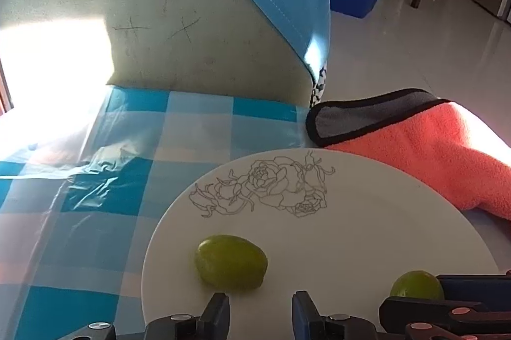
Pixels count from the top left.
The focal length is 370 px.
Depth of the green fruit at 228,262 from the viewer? 17.8 centimetres
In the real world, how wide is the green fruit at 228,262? 3.6 centimetres
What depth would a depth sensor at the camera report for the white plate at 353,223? 23.2 centimetres
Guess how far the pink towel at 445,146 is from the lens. 27.8 centimetres
